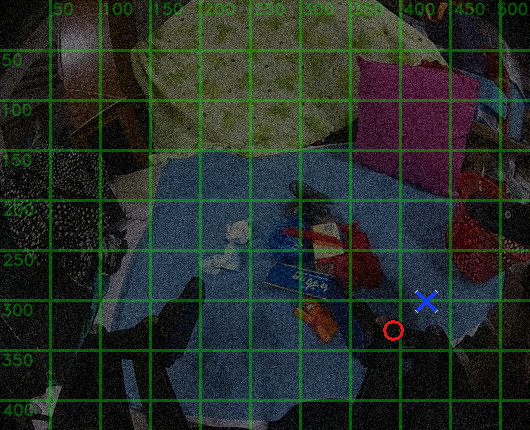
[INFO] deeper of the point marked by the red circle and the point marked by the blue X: The point marked by the blue X
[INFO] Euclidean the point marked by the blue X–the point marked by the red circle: 27.7 cm
